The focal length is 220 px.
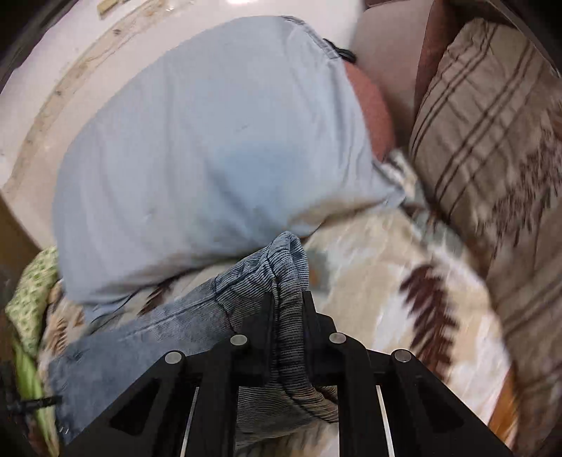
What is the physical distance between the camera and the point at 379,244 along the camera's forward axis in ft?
0.755

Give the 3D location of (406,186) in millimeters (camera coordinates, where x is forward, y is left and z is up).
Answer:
(260, -171, 75)

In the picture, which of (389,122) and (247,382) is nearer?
(247,382)

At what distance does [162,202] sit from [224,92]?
0.145m

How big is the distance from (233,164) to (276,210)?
0.065m

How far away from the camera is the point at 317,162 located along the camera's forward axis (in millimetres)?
202

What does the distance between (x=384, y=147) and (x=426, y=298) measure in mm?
246

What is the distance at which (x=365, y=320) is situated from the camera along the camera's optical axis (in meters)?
0.184

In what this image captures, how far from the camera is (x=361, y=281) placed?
0.211 m

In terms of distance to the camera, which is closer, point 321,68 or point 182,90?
point 182,90

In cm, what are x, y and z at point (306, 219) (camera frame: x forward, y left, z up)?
(21.4, -2.1, 2.1)

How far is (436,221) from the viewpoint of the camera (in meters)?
0.212

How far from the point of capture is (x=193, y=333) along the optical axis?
0.461 ft

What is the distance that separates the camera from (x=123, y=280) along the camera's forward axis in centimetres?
23.3

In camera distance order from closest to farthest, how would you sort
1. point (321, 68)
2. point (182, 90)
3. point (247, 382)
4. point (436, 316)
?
point (247, 382) < point (436, 316) < point (182, 90) < point (321, 68)

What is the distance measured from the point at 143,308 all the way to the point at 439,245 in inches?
16.36

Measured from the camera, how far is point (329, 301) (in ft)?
0.688
